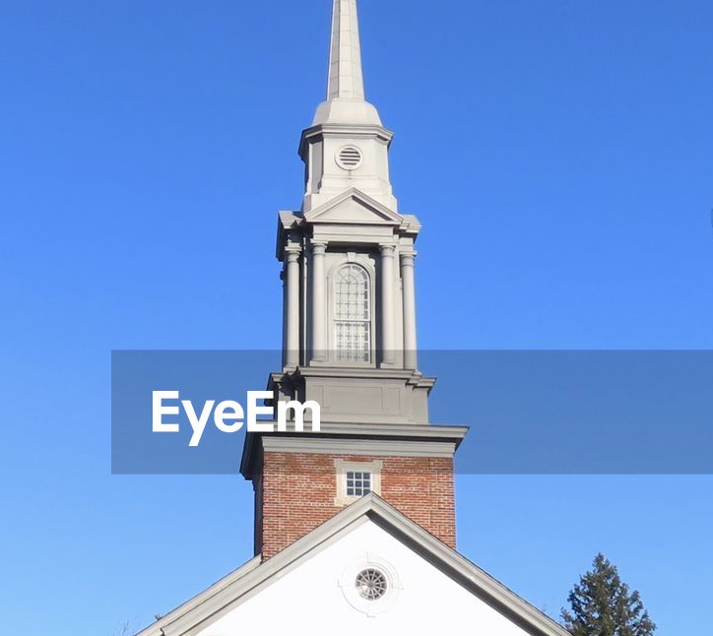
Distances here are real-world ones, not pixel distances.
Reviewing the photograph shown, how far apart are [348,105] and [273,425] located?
10.4 meters

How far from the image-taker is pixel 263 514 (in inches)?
1449

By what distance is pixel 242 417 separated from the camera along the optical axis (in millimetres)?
37877

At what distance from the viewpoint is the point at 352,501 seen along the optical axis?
121ft

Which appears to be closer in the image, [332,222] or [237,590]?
[237,590]

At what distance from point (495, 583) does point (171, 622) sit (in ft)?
24.8

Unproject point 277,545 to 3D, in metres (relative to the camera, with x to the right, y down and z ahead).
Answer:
(-2.04, 5.87, 36.20)

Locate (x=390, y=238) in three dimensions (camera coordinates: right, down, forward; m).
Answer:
(0.94, -2.21, 40.02)

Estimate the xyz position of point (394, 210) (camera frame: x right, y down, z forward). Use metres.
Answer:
(1.06, -3.02, 40.33)

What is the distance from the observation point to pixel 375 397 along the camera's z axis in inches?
1507

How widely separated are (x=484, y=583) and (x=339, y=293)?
10.3 m

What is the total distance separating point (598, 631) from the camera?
3093 inches

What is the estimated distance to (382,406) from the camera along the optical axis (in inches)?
1503

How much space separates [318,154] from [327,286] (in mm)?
4586

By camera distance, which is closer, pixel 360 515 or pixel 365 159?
pixel 360 515

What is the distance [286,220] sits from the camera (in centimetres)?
4003

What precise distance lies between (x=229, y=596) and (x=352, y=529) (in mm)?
3326

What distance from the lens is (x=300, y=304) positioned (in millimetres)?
39674

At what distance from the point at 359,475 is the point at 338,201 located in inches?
312

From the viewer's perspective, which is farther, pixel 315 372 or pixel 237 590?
pixel 315 372

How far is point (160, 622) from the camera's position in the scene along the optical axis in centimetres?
3263
